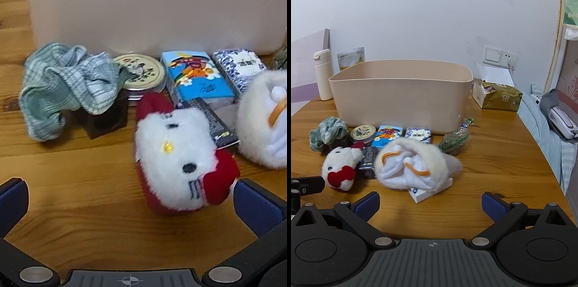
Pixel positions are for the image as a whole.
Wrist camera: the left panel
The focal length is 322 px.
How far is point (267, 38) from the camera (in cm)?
31.3
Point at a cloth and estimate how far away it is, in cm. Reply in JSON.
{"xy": [63, 88], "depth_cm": 20.3}
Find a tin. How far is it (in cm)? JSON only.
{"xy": [139, 72], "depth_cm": 27.3}
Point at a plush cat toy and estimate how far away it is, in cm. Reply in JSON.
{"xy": [181, 156], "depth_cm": 17.6}
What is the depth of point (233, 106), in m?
0.254
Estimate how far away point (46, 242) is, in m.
0.179
